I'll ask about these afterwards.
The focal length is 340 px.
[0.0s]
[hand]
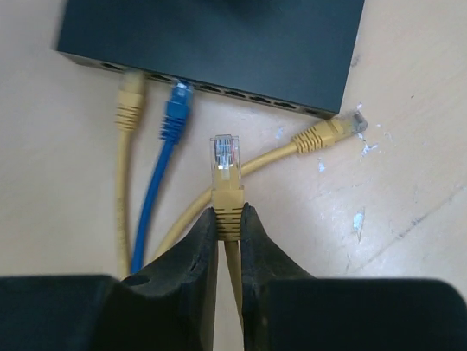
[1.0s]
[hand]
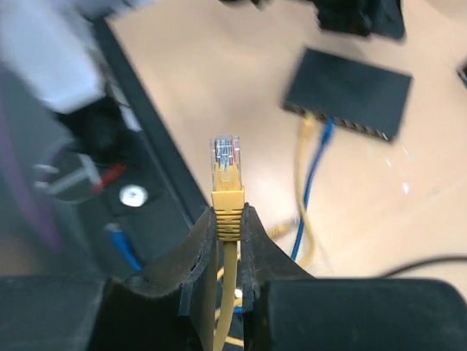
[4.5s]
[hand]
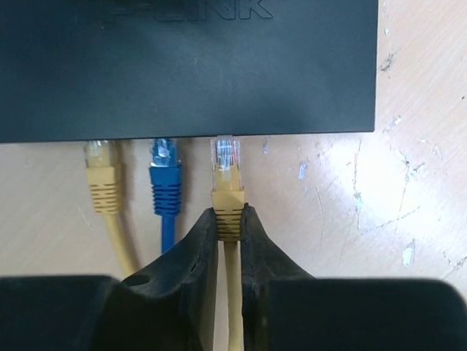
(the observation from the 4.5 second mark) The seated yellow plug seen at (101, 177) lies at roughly 6 inches from the camera.
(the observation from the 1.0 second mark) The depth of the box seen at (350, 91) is 19 inches.
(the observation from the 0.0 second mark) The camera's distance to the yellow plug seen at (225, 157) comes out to 5 inches.
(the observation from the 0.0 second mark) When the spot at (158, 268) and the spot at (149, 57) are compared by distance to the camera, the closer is the spot at (158, 268).
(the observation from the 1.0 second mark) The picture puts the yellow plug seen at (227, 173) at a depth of 5 inches.
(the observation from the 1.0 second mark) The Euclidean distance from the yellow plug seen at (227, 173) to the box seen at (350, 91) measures 15 inches.
